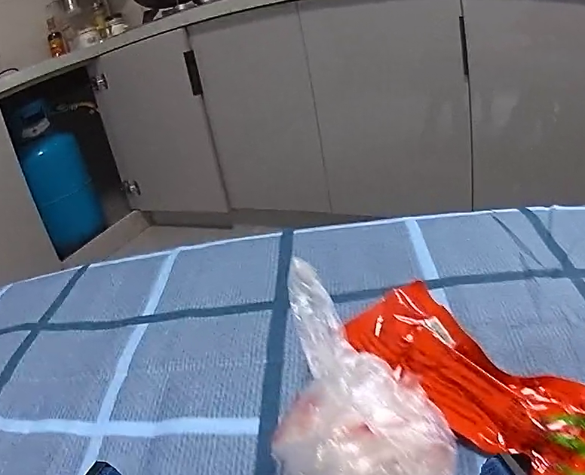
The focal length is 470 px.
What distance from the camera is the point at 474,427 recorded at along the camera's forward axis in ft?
0.61

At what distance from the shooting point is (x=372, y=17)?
3.537 ft

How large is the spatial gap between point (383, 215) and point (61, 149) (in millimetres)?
1165

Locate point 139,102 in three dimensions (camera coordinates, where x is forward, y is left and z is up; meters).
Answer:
(1.551, 0.533, 0.497)

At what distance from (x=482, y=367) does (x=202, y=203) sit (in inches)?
59.82

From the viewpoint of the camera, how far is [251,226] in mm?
1611

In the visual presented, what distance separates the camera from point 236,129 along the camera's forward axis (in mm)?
1439

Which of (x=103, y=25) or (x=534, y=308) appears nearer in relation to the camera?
(x=534, y=308)

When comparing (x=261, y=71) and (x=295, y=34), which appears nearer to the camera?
(x=295, y=34)

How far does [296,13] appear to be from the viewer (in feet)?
3.82

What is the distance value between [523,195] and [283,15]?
79.1 centimetres

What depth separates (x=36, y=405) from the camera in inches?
10.34

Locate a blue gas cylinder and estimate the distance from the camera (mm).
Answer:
(62,178), 1572 mm

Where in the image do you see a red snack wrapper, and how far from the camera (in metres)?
(491, 389), 0.195 metres

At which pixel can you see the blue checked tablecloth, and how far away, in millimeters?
(75, 404), 259 millimeters

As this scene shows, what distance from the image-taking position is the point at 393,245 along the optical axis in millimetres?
357

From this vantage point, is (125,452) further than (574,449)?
Yes

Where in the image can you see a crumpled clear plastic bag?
(362, 458)

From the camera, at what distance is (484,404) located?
19.2 centimetres

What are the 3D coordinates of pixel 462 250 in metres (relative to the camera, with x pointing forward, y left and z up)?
(0.334, -0.127, -0.006)

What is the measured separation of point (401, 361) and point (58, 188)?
1637mm
